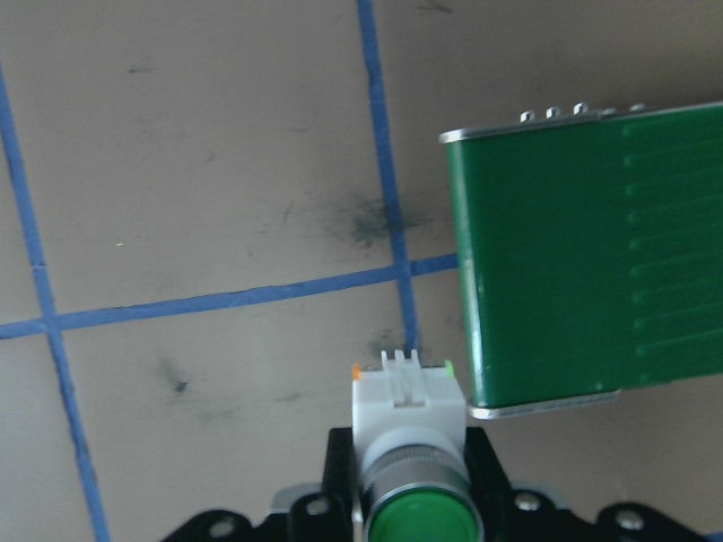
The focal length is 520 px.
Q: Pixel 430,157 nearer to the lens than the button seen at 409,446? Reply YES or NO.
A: NO
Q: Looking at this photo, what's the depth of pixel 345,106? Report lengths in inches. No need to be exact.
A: approximately 13 in
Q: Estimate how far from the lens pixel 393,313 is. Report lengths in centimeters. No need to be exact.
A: approximately 36 cm
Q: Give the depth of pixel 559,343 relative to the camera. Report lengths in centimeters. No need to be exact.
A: approximately 29 cm
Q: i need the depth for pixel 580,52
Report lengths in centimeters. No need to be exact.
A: approximately 34 cm
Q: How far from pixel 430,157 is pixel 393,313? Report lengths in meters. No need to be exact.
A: approximately 0.11 m
